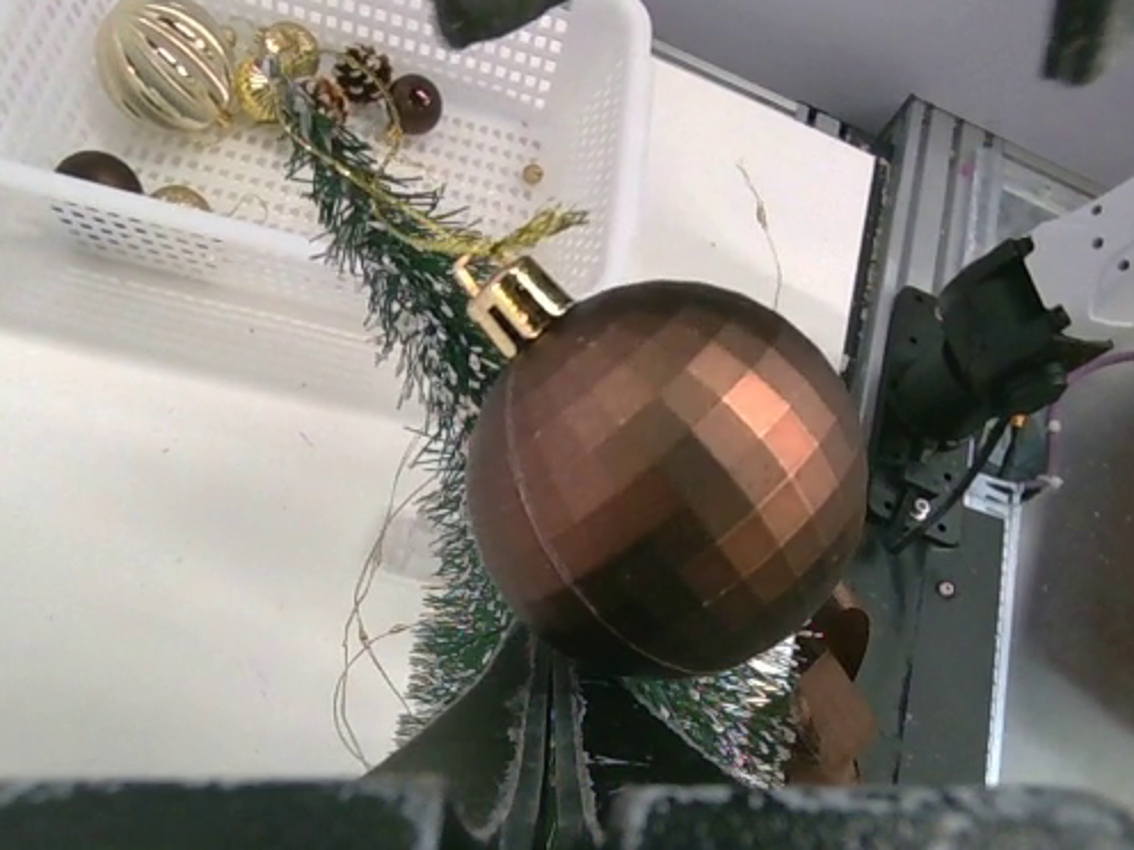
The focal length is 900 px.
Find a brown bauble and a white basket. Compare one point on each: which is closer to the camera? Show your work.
Brown bauble: pixel (671, 444), depth: about 9.4 cm
White basket: pixel (552, 94), depth: about 61.2 cm
Comparison: 9.4 < 61.2
Closer to the camera: brown bauble
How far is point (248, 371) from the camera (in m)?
0.517
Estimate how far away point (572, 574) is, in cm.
9.6
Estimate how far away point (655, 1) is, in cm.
73.9
